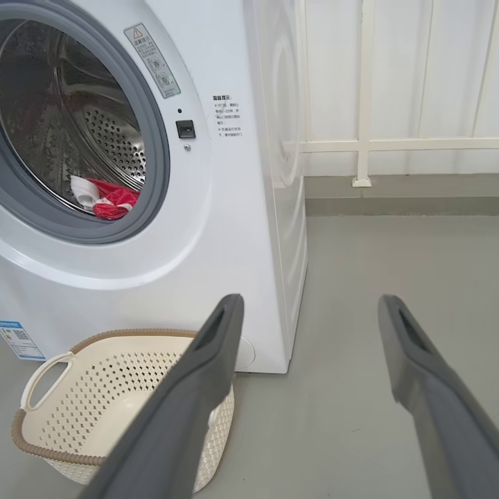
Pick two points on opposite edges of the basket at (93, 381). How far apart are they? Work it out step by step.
True size: about 22.0 cm
Edges: (40, 456), (132, 329)
Size in pixels = sqrt((132 - 40)^2 + (456 - 329)^2) = 157 px
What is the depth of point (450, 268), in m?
0.923
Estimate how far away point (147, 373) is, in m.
0.629
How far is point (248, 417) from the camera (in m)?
0.587
